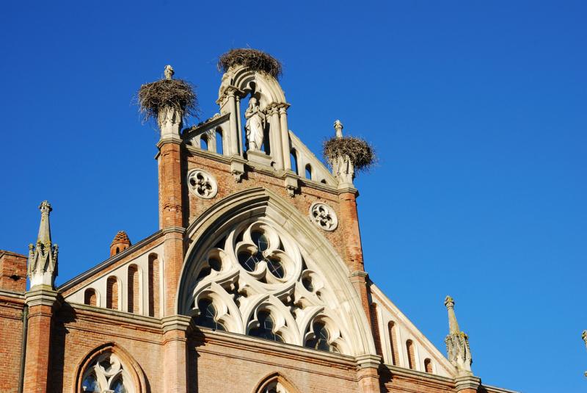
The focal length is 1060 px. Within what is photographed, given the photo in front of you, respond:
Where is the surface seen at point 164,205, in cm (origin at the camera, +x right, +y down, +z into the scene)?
(-342, 23, 2814)

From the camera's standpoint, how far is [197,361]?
26.1m

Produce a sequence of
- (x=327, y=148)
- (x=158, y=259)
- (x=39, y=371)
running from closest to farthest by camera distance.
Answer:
(x=39, y=371)
(x=158, y=259)
(x=327, y=148)

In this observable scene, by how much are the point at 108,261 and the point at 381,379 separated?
842 cm

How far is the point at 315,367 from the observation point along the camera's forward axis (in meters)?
28.3

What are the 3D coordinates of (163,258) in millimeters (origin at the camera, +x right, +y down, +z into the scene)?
(-3371, 1614, 27422)

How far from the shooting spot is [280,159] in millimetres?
31688

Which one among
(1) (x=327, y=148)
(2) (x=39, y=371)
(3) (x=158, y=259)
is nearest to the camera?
(2) (x=39, y=371)

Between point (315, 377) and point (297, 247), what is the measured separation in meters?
4.17

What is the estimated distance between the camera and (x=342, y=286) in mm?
30531

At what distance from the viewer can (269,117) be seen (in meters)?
32.8

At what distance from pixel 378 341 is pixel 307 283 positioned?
263 cm

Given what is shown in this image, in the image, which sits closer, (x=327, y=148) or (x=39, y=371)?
(x=39, y=371)

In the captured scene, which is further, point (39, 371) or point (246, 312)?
point (246, 312)

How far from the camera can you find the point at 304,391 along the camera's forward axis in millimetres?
27641

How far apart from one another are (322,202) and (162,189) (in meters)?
5.53

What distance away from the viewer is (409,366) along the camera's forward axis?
100 ft

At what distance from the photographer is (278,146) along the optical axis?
32062 millimetres

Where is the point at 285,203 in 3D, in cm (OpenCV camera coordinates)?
(-24, 19, 3069)

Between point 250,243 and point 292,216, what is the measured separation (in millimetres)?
1802

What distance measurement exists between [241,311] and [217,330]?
1024mm

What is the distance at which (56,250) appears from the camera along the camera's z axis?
82.6 feet

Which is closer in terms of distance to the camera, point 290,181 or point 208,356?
point 208,356
